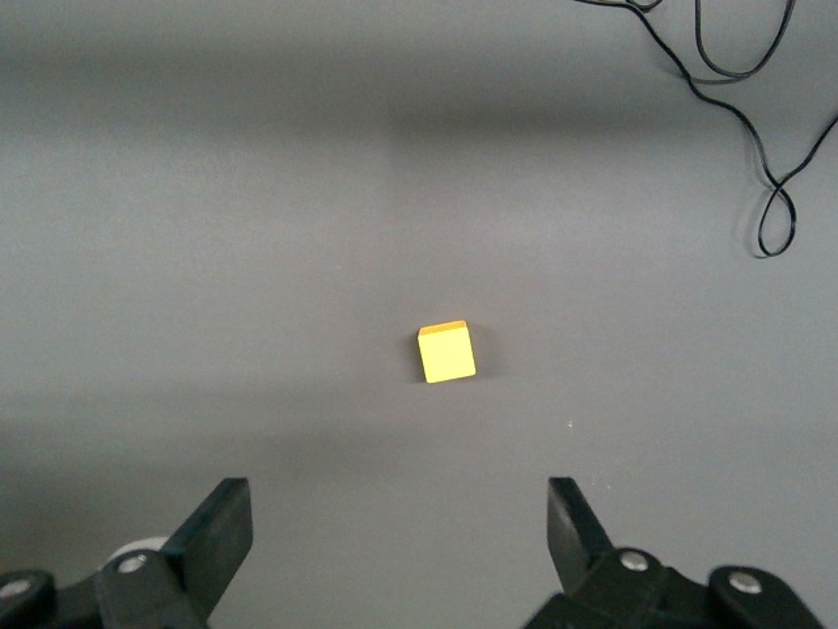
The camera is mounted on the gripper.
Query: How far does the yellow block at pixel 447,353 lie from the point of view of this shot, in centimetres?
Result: About 51.1 cm.
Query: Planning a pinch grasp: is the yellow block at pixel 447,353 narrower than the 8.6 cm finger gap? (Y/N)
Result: Y.
